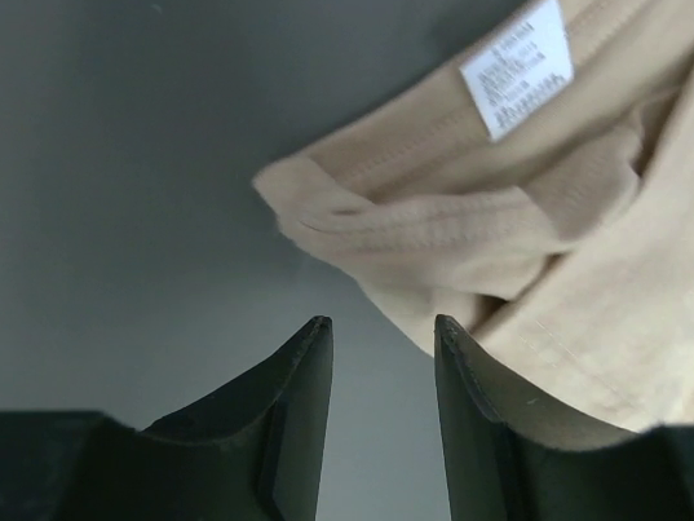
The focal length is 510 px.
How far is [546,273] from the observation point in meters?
0.156

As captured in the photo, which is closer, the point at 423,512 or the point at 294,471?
the point at 294,471

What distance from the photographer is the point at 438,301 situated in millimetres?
157

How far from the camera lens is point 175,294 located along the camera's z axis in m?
0.160

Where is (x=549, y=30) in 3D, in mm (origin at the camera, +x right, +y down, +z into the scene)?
(56, -64, 136)

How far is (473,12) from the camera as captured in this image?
141 millimetres

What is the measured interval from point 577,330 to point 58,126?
0.172 metres

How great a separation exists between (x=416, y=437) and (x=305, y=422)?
0.427ft

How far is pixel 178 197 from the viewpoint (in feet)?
0.483

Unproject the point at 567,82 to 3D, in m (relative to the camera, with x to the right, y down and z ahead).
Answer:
(0.067, -0.054, 0.148)

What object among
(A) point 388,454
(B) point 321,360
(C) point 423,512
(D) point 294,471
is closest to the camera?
(D) point 294,471

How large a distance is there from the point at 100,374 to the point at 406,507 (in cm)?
14.9

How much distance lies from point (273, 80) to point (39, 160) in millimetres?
64

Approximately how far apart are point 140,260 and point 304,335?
61 millimetres

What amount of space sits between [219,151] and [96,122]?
0.102ft

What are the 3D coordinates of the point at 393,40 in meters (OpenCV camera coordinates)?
(0.013, -0.061, 0.140)

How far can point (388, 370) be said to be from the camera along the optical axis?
7.62 inches

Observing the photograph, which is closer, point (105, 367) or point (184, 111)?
point (184, 111)

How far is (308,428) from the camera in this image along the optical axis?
102 mm

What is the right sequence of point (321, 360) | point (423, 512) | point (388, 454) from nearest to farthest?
point (321, 360), point (388, 454), point (423, 512)

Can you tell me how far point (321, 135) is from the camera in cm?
14.8

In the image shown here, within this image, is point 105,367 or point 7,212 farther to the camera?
point 105,367

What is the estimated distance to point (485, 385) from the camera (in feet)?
0.296
